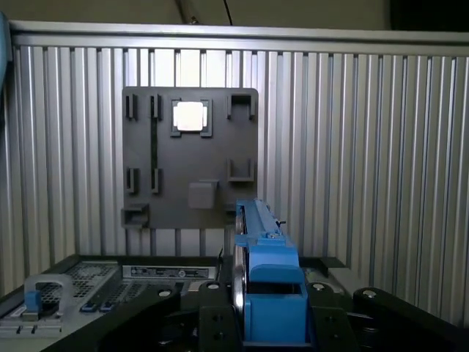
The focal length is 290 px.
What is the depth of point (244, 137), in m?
0.443
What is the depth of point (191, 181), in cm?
44.3
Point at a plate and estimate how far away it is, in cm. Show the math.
Pixel: (191, 157)
Edge pixels: (189, 228), (191, 87)
Size in the image = √((191 − 189)² + (228 − 87)²) = 141 px
Real size ≈ 21.7 cm
Distance = focal length × real size ÷ size in the image = 290 × 21.7 ÷ 141 = 44.6 cm
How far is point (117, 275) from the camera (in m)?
0.416
